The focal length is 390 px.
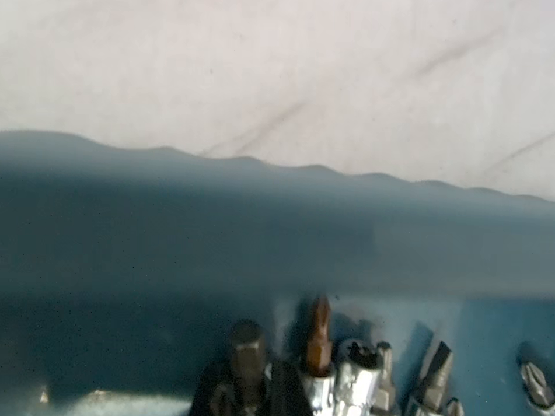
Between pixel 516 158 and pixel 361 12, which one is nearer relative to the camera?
pixel 361 12

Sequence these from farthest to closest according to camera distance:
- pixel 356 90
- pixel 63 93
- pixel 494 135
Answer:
1. pixel 494 135
2. pixel 356 90
3. pixel 63 93

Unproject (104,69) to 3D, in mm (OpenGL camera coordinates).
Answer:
(-33, 24, -68)

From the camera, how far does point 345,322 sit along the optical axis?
0.367ft

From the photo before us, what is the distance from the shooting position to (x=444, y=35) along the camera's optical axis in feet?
0.308

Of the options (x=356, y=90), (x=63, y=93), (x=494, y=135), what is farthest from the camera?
(x=494, y=135)

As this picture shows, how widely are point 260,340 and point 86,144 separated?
0.052 metres

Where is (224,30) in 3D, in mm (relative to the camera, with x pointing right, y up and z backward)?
(-11, 33, -74)

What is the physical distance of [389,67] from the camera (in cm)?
9.1

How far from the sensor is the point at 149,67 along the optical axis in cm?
7.1

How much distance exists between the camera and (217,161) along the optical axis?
0.083m

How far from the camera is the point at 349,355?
0.109 meters

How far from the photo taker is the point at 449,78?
9.9cm

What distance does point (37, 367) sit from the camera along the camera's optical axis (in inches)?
3.22

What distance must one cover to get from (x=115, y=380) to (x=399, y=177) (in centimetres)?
8.1

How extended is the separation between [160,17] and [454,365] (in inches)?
5.01

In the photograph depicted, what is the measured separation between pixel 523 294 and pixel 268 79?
0.356ft

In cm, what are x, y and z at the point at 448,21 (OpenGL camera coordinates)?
(4.0, 4.2, -9.3)

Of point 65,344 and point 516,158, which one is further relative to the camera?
point 516,158

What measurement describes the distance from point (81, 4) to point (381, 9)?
0.062 meters

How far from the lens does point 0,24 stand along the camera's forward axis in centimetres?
5.9

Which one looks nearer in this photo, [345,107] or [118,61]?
[118,61]

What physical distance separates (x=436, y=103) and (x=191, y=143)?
2.41 inches
